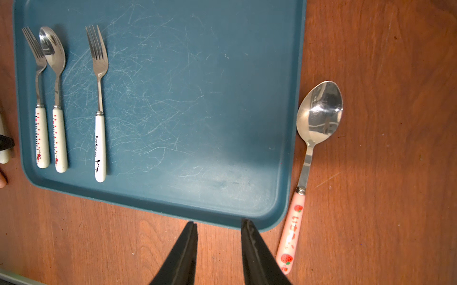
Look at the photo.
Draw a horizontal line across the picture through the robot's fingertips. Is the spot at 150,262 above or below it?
The spot at 150,262 appears below the robot's fingertips in the picture.
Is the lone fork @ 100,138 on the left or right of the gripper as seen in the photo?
My answer: left.
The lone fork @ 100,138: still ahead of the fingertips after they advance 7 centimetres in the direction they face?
yes
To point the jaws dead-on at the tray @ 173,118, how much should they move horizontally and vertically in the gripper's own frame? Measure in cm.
It's 5.6 centimetres left and 2.7 centimetres up in the gripper's frame.
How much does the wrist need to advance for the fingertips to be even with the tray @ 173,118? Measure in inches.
Close to 4.4 inches.
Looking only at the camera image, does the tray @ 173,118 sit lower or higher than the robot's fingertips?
In the camera image, the tray @ 173,118 appears higher than the robot's fingertips.
